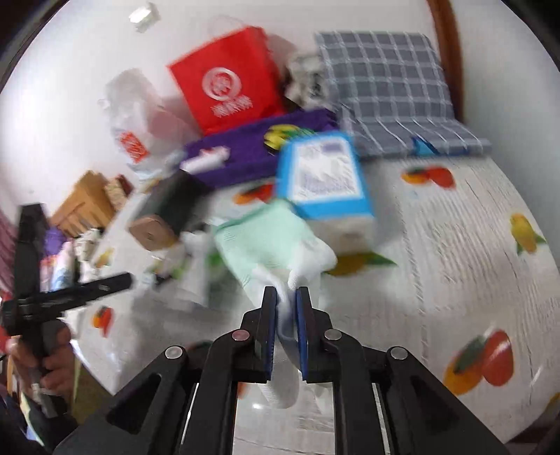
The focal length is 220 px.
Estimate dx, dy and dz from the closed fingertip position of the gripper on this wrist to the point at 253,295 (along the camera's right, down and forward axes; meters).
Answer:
(-0.021, 0.001, 0.007)

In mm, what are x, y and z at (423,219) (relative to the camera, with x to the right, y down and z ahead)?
(154, -20, 203)

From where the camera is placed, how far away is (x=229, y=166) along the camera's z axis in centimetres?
32.3

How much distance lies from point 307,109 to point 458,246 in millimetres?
410

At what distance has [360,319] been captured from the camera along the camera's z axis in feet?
0.534

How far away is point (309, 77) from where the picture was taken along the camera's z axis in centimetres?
38.1

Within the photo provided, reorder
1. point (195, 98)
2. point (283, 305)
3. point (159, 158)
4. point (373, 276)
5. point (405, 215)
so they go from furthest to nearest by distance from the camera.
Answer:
point (159, 158) → point (195, 98) → point (405, 215) → point (373, 276) → point (283, 305)

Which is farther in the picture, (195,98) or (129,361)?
(195,98)

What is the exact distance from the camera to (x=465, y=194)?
20.3cm

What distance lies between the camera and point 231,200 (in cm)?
32.8

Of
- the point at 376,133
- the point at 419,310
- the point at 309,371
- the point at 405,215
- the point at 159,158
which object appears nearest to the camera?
the point at 309,371

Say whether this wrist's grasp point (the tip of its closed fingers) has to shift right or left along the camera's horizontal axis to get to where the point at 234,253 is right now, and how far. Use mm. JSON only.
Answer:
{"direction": "left", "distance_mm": 38}

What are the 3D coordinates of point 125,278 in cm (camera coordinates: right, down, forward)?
(-16.0, 4.1, 17.1)

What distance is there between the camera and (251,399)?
0.142 metres

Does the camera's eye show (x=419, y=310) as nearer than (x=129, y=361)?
Yes

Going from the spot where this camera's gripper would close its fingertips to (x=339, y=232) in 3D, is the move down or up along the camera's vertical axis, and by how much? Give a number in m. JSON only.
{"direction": "up", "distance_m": 0.041}

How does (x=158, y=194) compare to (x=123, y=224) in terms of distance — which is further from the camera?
(x=123, y=224)

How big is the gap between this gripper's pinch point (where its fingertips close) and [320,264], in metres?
0.033

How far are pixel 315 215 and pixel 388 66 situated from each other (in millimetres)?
379

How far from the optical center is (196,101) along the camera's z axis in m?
0.428

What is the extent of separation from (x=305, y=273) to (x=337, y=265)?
7.8cm

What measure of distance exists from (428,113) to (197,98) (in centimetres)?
52.9

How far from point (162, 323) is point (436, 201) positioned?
0.361 meters

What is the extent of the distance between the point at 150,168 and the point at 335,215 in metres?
0.571

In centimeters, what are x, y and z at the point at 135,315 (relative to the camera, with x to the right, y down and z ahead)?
(-20.6, 10.8, 23.2)

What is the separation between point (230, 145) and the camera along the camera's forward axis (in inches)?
18.27

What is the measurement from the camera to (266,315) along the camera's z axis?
0.091 meters
